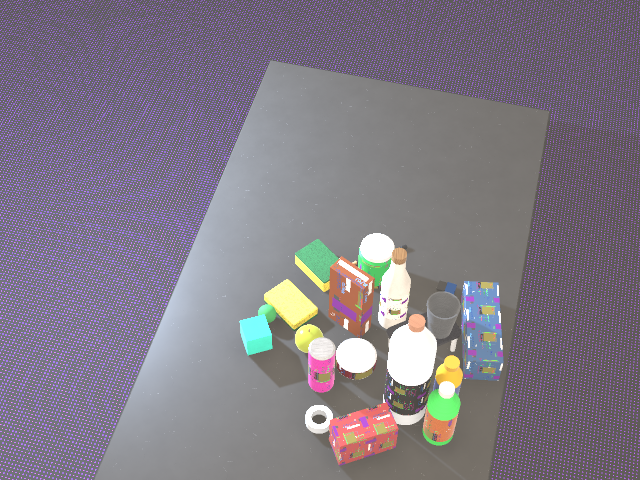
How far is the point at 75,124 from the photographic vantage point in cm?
345.3

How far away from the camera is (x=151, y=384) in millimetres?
2127

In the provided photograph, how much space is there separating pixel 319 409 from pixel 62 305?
47.22 inches

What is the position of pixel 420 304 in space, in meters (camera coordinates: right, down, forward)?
(0.220, 0.141, 2.258)

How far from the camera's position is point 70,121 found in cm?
346.1

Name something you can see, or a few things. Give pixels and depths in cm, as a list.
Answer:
- bottle [409,370]: 191.0 cm
- can [356,358]: 213.0 cm

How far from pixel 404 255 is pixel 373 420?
329 millimetres

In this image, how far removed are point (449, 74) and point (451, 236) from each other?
138.0 centimetres

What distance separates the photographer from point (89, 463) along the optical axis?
2693 mm

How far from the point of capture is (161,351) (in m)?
2.18

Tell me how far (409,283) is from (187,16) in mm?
2030

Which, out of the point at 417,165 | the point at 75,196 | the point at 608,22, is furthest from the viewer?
the point at 608,22

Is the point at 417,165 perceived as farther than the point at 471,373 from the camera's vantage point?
Yes

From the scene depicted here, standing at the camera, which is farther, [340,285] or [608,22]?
[608,22]

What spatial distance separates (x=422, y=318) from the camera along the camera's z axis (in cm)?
186.2

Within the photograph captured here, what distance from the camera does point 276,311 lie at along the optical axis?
223.0 cm

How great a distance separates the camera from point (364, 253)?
220.7 centimetres

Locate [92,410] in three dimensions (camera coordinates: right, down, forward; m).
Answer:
(-0.615, 0.461, 2.790)
